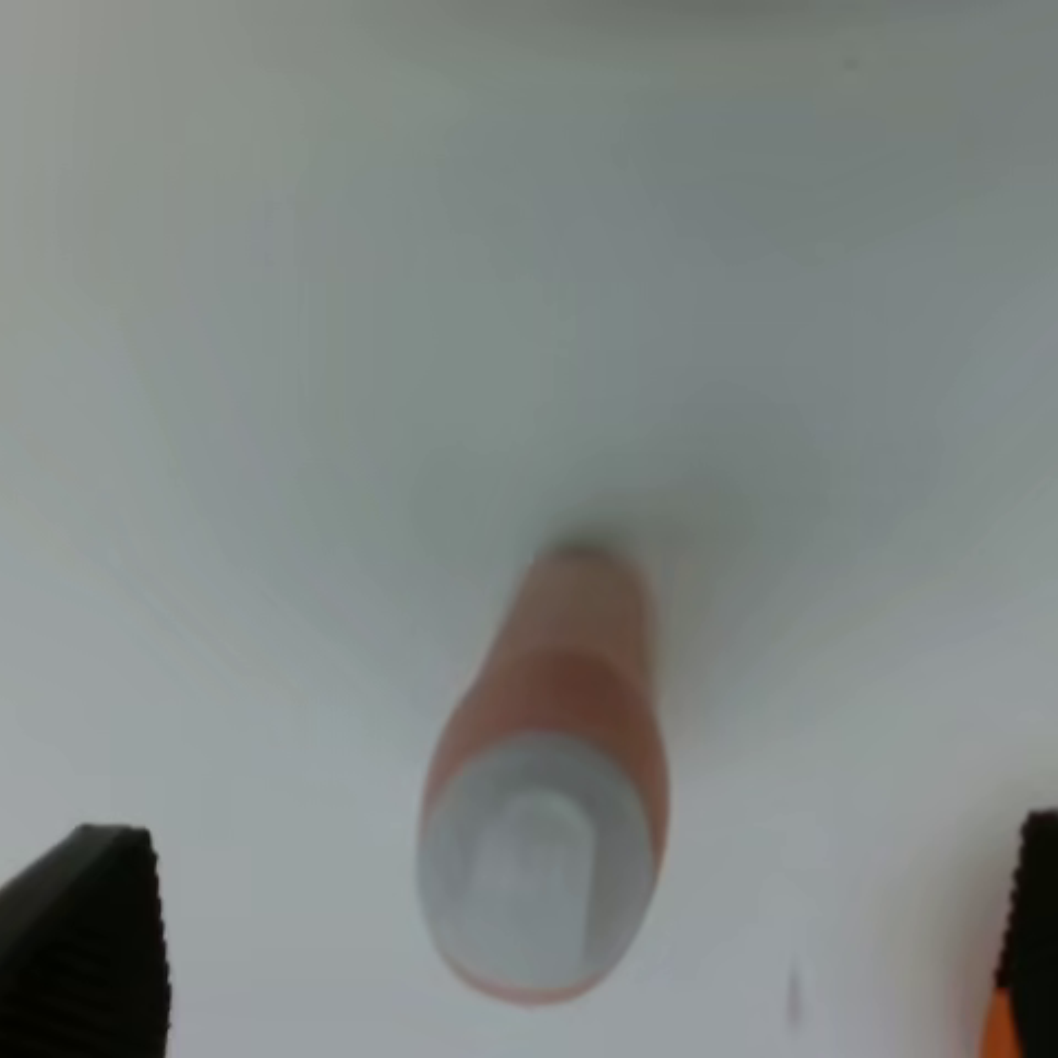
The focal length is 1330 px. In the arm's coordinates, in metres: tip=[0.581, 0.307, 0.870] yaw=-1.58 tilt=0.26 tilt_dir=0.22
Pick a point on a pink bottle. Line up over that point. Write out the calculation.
Pink bottle: pixel (545, 796)
Where the gripper would land: (594, 669)
Gap right in the image ~ -0.006 m
Gap up in the image ~ -0.008 m
Image right, in the arm's axes = (cos(yaw), sin(yaw)) = (cos(-1.58), sin(-1.58)) = (-0.009, -1.000)
Image up, in the arm's axes = (-sin(yaw), cos(yaw)) = (1.000, -0.009)
Move = gap right * image right + gap up * image up = -0.006 * (-0.009, -1.000) + (-0.008) * (1.000, -0.009) = (-0.008, 0.006) m
New position = tip + move = (0.581, 0.307) + (-0.008, 0.006) = (0.573, 0.313) m
Distance to move = sqrt((-0.008)**2 + 0.006**2) = 0.010 m
Lined up before moving (within 0.02 m)? 0.010 < 0.02, so yes
